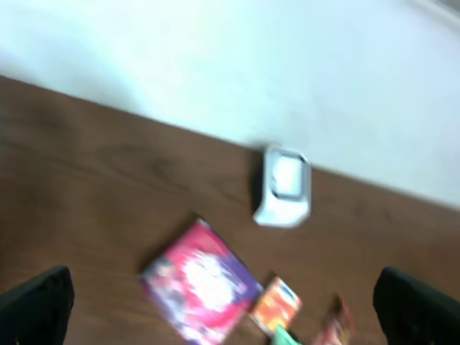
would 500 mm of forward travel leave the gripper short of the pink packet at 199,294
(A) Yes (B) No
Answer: B
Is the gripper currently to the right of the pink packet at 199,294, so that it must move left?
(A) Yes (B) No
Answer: A
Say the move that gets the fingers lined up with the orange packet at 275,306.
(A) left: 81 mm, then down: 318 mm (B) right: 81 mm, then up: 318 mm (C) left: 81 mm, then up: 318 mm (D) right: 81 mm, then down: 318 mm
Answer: D
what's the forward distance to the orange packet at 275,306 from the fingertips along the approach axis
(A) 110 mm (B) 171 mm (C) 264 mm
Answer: C
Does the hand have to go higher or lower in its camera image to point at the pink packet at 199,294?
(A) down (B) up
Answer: A
